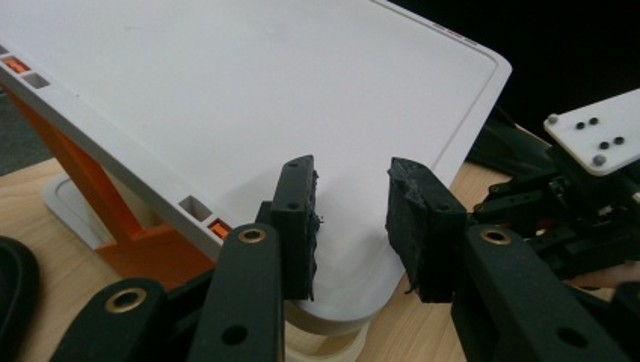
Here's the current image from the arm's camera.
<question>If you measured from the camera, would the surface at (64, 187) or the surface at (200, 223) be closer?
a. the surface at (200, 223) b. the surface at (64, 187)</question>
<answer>a</answer>
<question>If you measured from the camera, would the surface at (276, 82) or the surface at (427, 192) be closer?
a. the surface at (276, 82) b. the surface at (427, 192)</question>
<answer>b</answer>
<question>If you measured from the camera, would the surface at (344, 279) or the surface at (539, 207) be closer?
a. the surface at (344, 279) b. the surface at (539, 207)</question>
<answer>a</answer>
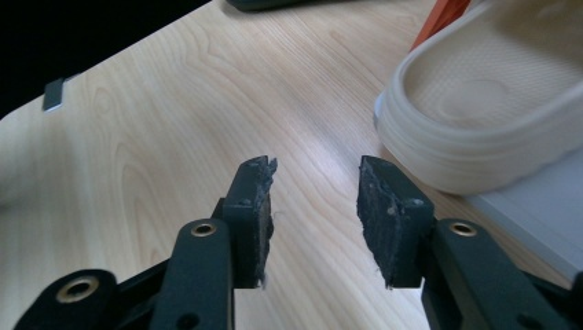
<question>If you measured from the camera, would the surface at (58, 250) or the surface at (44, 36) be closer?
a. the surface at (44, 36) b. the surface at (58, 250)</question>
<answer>b</answer>
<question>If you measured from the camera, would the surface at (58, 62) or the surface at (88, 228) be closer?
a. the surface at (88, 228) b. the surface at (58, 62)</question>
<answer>a</answer>
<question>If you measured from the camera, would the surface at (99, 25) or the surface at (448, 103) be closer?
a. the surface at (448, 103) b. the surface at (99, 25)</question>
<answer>a</answer>
